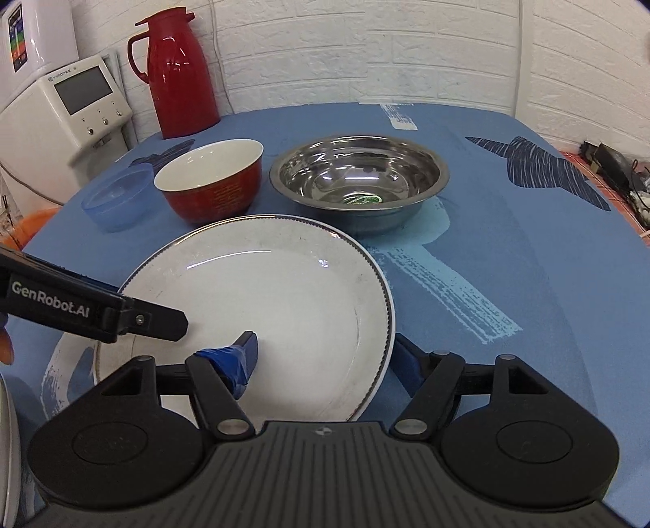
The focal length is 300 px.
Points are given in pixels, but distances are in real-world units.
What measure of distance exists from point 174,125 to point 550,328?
68.6 centimetres

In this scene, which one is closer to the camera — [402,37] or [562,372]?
[562,372]

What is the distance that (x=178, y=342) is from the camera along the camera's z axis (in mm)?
152

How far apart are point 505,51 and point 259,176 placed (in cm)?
62.2

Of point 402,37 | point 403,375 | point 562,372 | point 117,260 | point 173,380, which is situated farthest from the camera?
point 402,37

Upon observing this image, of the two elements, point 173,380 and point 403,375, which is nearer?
point 173,380

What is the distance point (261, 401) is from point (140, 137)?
32.67 inches

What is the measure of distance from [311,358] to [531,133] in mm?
579

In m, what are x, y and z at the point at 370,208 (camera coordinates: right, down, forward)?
(0.029, -0.035, 0.186)

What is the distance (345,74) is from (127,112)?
1.791ft

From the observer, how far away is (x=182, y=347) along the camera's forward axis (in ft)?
0.492

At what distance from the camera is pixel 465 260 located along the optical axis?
0.690 feet

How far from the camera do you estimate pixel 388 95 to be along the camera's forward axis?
57.5 cm

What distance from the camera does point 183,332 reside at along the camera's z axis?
150mm

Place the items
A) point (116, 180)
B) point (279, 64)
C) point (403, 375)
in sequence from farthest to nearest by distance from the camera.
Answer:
point (279, 64)
point (116, 180)
point (403, 375)

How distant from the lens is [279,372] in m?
0.139

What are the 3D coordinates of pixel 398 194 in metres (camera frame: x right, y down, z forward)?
(0.065, -0.062, 0.256)

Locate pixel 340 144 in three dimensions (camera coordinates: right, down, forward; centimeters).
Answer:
(1.5, -11.6, 27.6)

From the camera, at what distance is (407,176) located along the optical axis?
0.253 meters

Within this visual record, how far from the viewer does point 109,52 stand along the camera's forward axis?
0.479m

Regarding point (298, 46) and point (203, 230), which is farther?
point (298, 46)

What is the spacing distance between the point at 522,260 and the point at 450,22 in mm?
557

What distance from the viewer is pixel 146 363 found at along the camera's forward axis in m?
0.078
